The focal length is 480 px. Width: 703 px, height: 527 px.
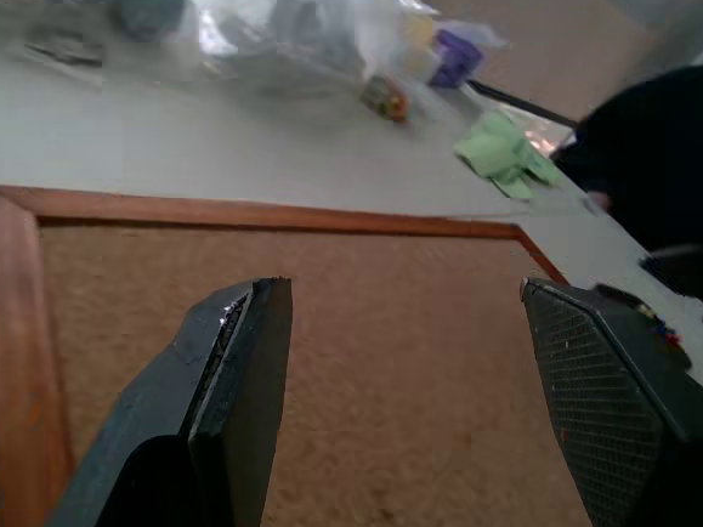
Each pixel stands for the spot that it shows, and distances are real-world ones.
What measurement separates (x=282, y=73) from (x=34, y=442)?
30.0 cm

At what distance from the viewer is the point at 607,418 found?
69 millimetres

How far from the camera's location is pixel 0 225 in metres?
0.184

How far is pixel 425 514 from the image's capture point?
0.621 ft

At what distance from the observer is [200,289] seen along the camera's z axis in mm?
215

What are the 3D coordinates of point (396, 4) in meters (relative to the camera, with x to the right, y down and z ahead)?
(0.039, -0.225, 0.409)

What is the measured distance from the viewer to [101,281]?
19.2cm

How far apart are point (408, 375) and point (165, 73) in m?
0.260

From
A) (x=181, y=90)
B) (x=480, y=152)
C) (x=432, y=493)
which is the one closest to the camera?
(x=432, y=493)

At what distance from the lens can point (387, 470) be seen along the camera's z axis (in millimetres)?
195

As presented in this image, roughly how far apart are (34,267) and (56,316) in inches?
0.92

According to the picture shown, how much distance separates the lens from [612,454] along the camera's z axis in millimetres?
67

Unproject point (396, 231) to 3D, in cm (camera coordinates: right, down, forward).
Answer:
(3.1, -2.2, 33.6)

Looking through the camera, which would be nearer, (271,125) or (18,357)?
(18,357)

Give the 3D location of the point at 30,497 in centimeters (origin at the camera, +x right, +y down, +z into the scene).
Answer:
(-8.9, 6.5, 13.1)

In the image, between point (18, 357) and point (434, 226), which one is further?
point (434, 226)

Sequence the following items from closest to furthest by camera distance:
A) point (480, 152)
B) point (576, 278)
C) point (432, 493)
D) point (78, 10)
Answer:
point (432, 493) < point (78, 10) < point (576, 278) < point (480, 152)

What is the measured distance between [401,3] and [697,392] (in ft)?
1.446

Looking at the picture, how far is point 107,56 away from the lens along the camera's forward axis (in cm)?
30.5

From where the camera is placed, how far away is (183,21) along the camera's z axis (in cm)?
32.6

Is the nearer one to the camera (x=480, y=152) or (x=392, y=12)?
(x=392, y=12)

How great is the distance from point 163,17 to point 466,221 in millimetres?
275

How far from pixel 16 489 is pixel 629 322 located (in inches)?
6.18
